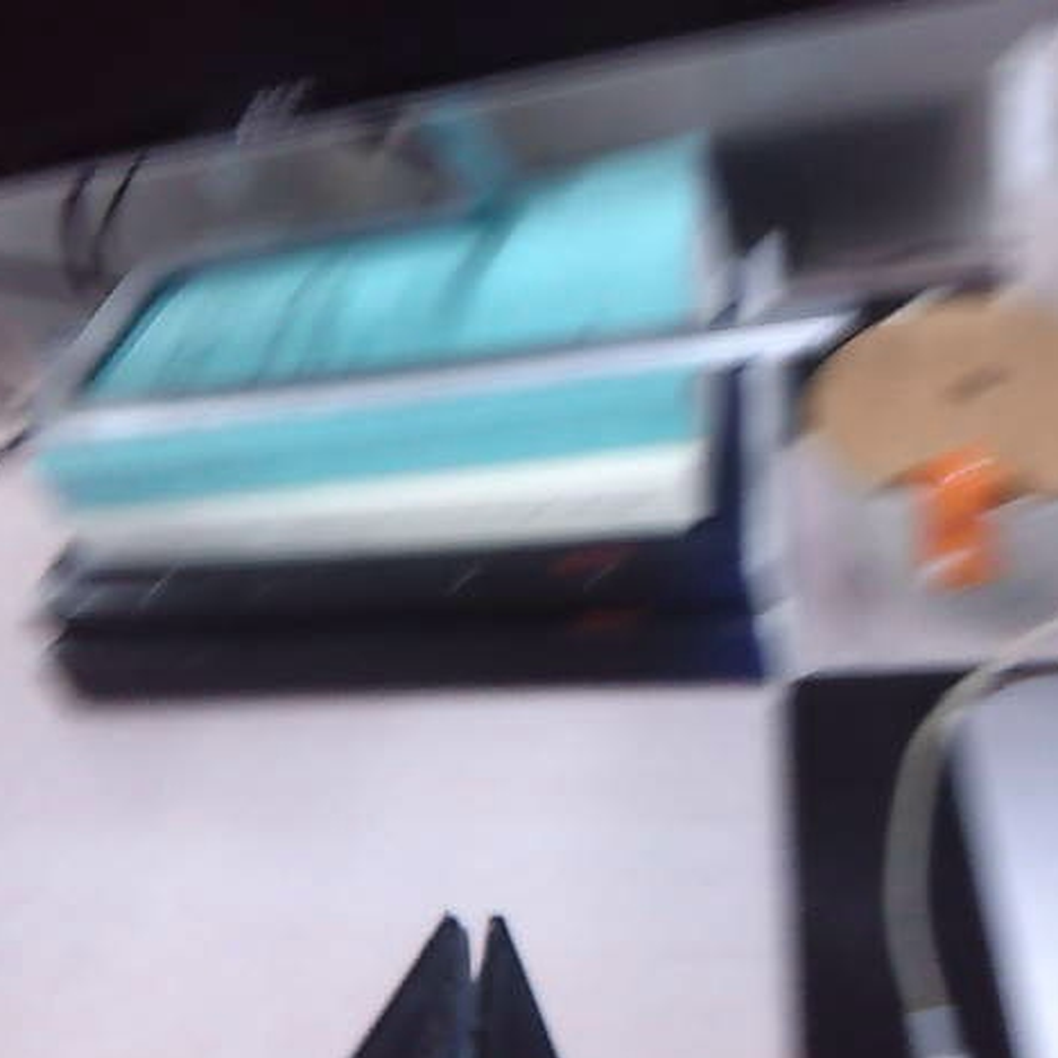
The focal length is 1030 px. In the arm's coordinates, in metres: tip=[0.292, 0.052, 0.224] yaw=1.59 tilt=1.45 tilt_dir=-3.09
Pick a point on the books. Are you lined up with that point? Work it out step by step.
Books: pixel (385, 419)
Spot straight below the gripper: below the picture
Offset right in the picture ≈ -0.088 m
Offset up in the picture ≈ 0.257 m
Picture right, in the arm's axes = (cos(yaw), sin(yaw)) = (cos(1.59), sin(1.59)) = (-0.019, 1.000)
Picture up, in the arm's axes = (-sin(yaw), cos(yaw)) = (-1.000, -0.019)
Move = offset right × picture right + offset up × picture up = -0.088 × (-0.019, 1.000) + 0.257 × (-1.000, -0.019) = (-0.255, -0.093) m
Goal = tip + move = (0.292, 0.052) + (-0.255, -0.093) = (0.037, -0.041) m
Distance to move = √((-0.255)² + (-0.093)²) = 0.271 m
Lined up (within 0.02 m)? 0.271 ≥ 0.02, so no
